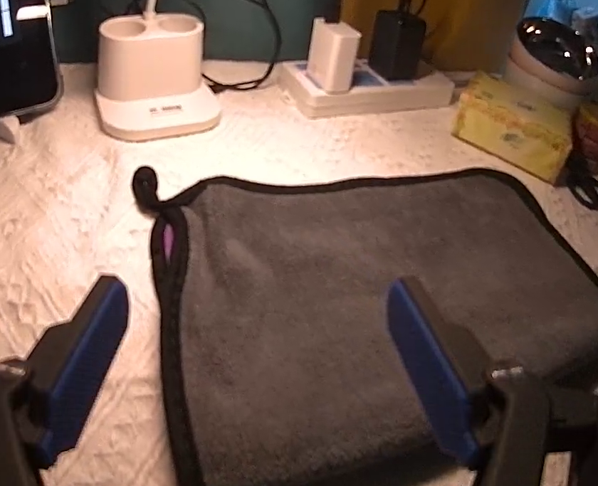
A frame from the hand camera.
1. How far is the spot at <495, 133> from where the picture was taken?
about 384 mm
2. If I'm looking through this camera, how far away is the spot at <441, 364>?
about 85 mm
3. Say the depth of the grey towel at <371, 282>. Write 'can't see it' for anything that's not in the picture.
about 252 mm
